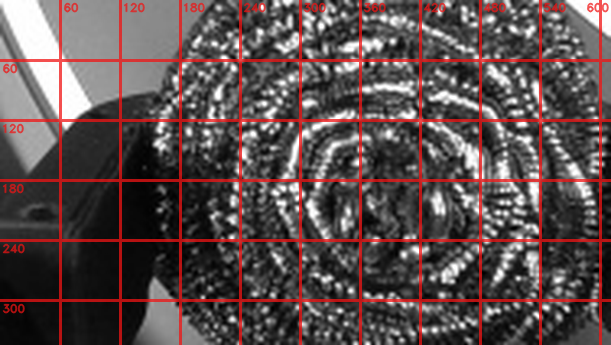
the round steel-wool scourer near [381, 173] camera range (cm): 7
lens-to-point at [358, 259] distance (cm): 7
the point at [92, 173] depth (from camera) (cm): 7
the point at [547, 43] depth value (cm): 7
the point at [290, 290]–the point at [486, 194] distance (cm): 2
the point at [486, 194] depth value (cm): 7
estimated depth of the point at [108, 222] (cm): 7
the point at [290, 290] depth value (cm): 7
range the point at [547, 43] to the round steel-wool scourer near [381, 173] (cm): 2
